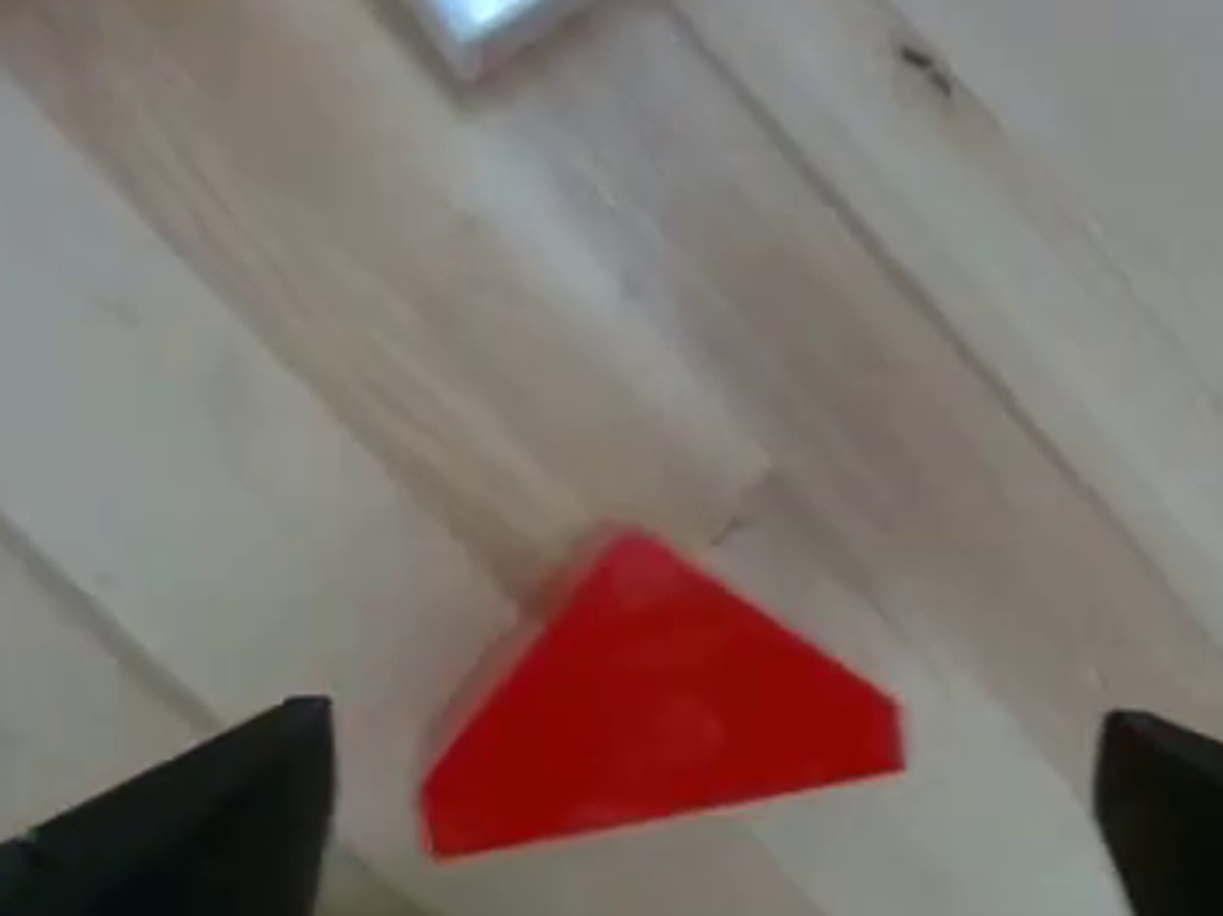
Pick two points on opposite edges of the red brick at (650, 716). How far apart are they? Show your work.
True size: about 3.7 cm
Edges: (615, 534), (671, 819)
Apparent size = sqrt((671 - 615)^2 + (819 - 534)^2) = 290 px
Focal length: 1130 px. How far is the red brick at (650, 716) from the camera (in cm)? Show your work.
Depth = focal length * true size / apparent size = 1130 * 3.7 / 290 = 14.4 cm
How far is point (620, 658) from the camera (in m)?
0.138
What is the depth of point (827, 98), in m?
0.171
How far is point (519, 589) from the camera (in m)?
0.171
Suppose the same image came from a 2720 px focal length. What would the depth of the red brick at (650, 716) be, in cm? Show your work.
Depth = focal length * true size / apparent size = 2720 * 3.7 / 290 = 34.7 cm
